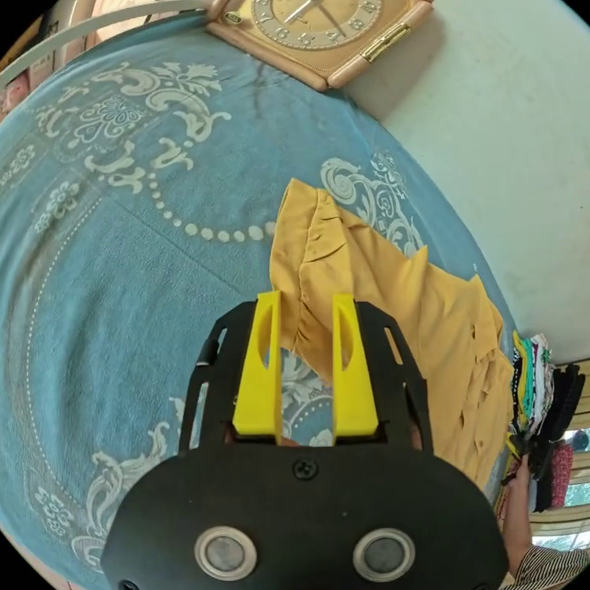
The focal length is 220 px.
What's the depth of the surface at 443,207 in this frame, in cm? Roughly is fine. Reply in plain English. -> The camera sees the surface at 443,207 at a depth of 49 centimetres.
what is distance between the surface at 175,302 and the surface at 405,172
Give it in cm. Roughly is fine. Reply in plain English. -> Between the surface at 175,302 and the surface at 405,172, the distance is 53 centimetres.
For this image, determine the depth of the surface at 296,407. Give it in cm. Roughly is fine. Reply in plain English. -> The surface at 296,407 appears at a camera distance of 19 centimetres.
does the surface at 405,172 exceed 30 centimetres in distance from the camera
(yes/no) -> yes
